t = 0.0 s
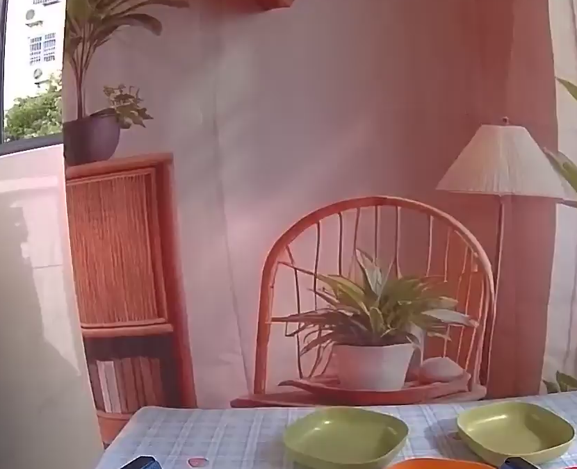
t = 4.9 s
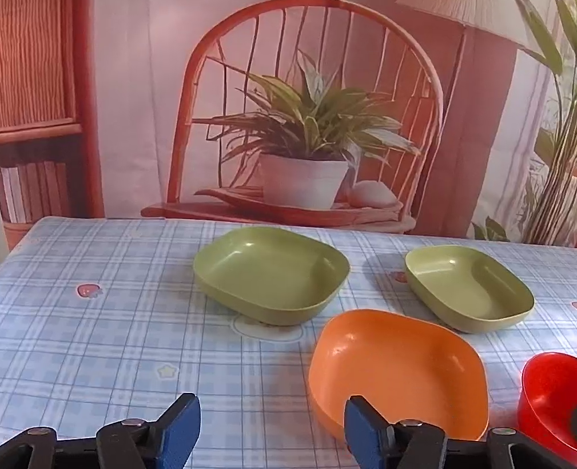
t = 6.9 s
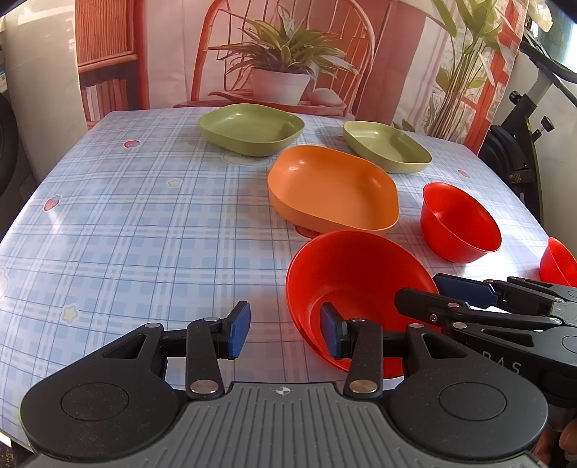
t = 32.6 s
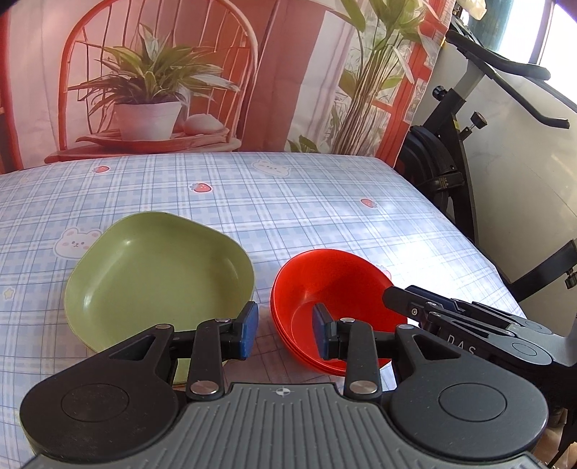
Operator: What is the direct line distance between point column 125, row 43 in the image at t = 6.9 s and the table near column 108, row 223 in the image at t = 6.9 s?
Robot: approx. 19.8 inches
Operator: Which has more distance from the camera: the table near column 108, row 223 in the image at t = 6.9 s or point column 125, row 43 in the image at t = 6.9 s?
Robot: point column 125, row 43 in the image at t = 6.9 s
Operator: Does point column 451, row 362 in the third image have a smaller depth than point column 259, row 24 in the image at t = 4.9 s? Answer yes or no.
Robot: yes
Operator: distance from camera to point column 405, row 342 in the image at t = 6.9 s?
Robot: approx. 3.4 inches
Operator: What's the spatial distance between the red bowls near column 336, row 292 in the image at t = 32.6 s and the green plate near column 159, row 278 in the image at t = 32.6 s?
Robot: approx. 6.5 inches
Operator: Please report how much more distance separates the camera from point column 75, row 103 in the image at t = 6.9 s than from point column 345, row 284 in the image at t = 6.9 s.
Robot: approx. 21.3 inches
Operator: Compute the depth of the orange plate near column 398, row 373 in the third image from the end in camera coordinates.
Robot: approx. 13.7 inches
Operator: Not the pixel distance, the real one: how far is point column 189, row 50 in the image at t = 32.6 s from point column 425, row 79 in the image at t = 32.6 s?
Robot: approx. 25.3 inches
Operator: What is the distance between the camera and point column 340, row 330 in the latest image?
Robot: approx. 3.9 inches
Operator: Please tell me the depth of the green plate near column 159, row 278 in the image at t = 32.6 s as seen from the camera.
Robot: approx. 8.9 inches
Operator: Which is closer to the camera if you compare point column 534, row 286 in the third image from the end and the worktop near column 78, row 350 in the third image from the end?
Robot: the worktop near column 78, row 350 in the third image from the end
